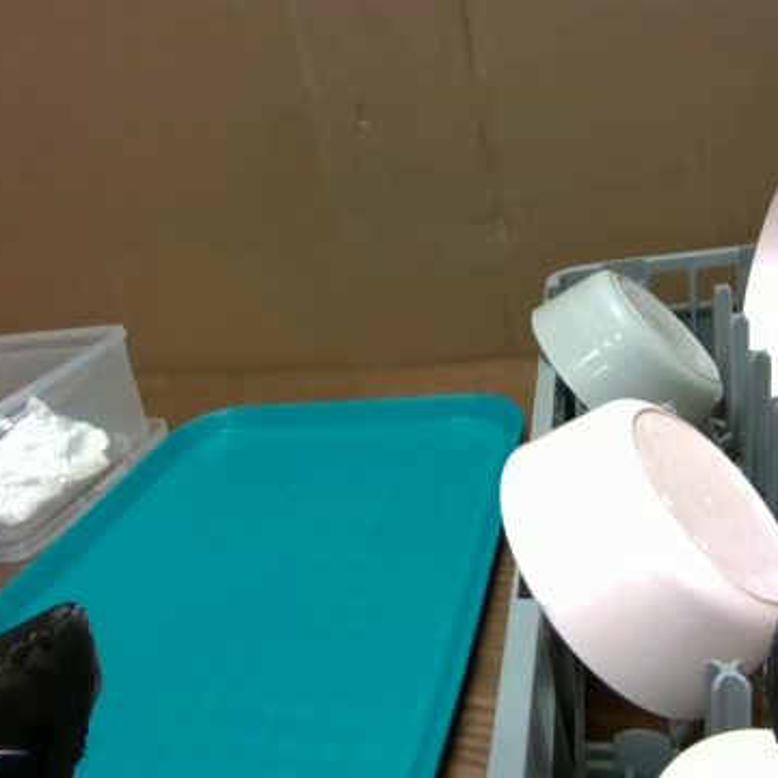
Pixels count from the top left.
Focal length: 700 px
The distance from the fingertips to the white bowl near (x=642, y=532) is 6 in.
